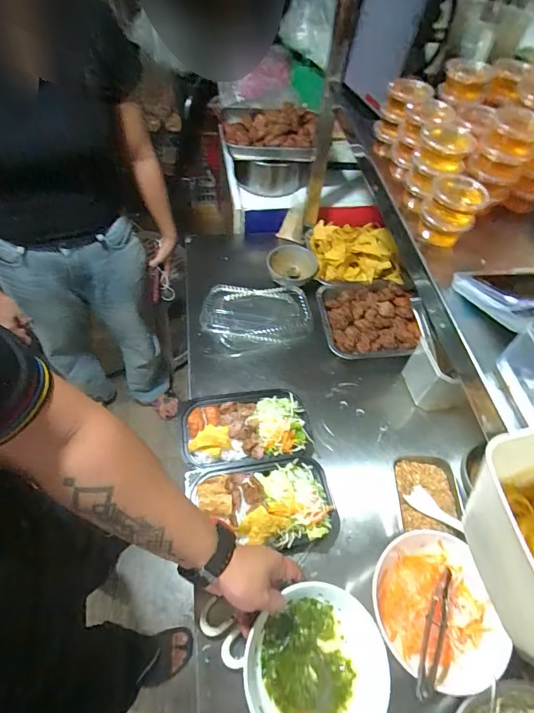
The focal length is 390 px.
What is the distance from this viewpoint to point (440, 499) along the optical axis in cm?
64.5

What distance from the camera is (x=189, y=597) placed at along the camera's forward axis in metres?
1.263

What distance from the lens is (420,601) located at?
557 mm

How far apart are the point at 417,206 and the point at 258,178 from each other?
575 mm

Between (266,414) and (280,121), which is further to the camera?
(280,121)

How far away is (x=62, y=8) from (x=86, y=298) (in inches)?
22.76

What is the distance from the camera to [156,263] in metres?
1.091

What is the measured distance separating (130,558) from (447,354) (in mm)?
1172

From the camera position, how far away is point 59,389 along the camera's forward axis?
1.144 ft

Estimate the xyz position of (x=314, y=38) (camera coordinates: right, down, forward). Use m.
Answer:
(0.118, -0.784, 0.967)

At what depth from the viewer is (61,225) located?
0.809 metres

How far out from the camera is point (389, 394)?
2.602 feet

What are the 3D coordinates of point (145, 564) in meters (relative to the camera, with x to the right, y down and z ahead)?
(-0.400, 0.684, 1.295)

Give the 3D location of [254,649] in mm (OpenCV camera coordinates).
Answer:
(-16, 367, 495)

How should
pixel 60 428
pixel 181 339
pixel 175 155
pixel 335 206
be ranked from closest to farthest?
pixel 60 428
pixel 335 206
pixel 181 339
pixel 175 155

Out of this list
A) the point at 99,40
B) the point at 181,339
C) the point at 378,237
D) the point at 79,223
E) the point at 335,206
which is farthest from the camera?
the point at 181,339

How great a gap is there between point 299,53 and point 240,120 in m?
0.293

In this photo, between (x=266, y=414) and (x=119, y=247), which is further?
(x=119, y=247)

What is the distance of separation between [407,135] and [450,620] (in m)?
0.642

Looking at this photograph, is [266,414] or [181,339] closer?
[266,414]

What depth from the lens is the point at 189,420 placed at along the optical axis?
683mm

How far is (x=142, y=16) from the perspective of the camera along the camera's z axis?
1.115 metres

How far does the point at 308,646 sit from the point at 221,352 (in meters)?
0.513
